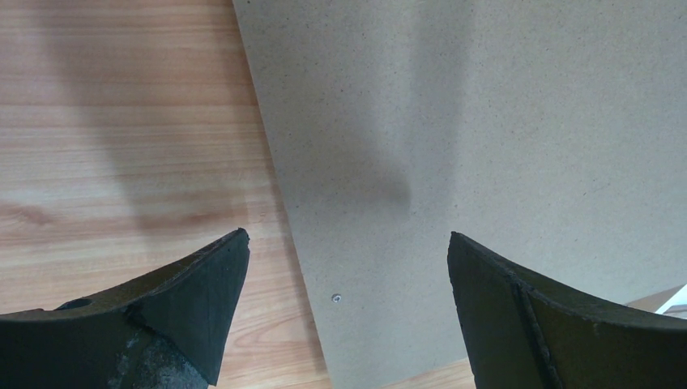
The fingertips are 2.5 cm off the table.
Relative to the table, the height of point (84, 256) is 0.0 cm.
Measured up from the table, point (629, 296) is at 2.0 cm.
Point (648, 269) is 1.9 cm above the table.
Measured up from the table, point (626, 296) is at 2.0 cm.
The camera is 13.9 cm above the table.
